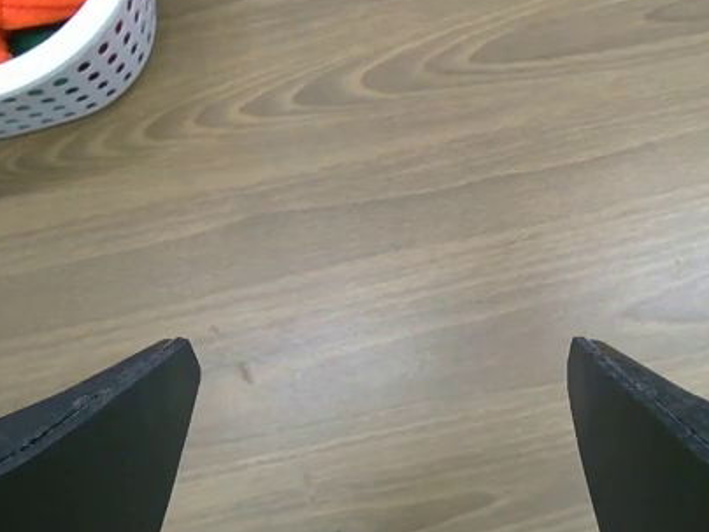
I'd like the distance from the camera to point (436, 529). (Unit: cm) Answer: 30.5 centimeters
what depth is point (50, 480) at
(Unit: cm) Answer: 9.3 centimeters
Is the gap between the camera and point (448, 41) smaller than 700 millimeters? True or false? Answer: true
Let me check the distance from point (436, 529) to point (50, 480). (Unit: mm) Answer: 244 millimeters
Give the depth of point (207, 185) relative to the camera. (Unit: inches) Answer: 13.7 inches
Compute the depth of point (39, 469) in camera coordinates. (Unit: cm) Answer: 9.0 centimeters
